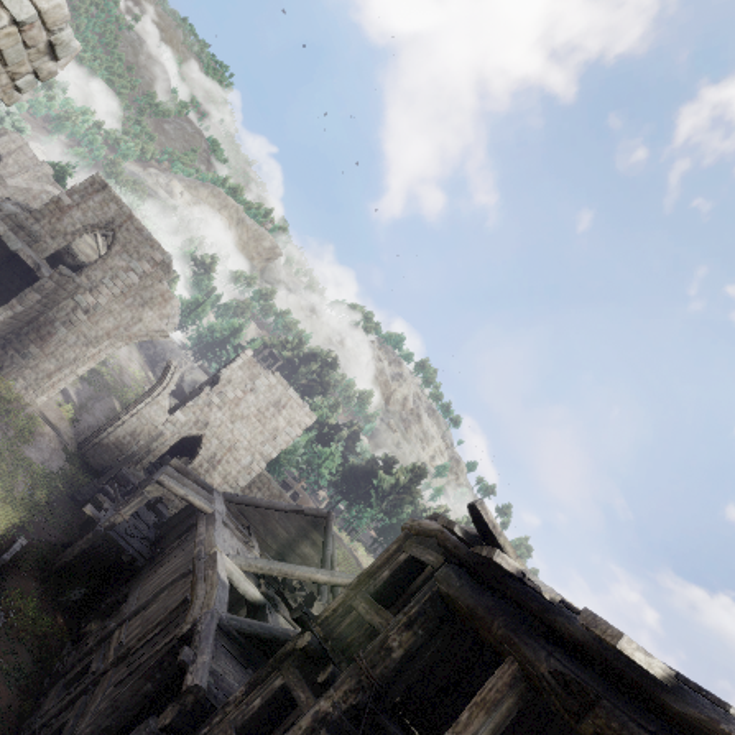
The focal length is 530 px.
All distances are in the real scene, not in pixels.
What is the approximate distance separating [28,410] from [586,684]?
3031 centimetres

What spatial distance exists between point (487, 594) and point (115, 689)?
30.7 ft

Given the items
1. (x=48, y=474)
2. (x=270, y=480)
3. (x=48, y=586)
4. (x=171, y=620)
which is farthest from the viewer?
(x=270, y=480)

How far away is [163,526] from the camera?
24939 mm

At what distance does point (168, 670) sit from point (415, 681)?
16.9 ft

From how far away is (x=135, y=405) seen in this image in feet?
102

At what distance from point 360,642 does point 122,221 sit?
1124 inches

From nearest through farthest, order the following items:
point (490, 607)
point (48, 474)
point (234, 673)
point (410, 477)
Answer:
point (490, 607), point (234, 673), point (48, 474), point (410, 477)

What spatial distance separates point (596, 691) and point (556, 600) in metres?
0.99

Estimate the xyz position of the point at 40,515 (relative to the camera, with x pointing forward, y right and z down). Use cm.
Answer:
(2242, -1315, 590)

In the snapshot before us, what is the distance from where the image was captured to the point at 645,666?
14.7 feet

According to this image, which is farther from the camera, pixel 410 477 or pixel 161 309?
pixel 410 477

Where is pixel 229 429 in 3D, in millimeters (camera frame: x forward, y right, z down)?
(32757, -8294, 3698)

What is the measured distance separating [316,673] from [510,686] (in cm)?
392

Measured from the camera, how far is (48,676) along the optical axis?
16.4 meters

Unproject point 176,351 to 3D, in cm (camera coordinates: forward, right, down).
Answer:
(7794, -2738, -262)

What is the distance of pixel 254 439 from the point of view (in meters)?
33.3

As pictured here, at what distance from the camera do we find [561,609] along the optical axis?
6062 millimetres

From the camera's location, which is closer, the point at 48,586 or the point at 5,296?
the point at 48,586

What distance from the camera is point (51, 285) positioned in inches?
976

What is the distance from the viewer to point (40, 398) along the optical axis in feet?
96.9

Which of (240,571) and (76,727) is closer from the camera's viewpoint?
(76,727)

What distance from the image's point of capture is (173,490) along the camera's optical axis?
20.6 meters
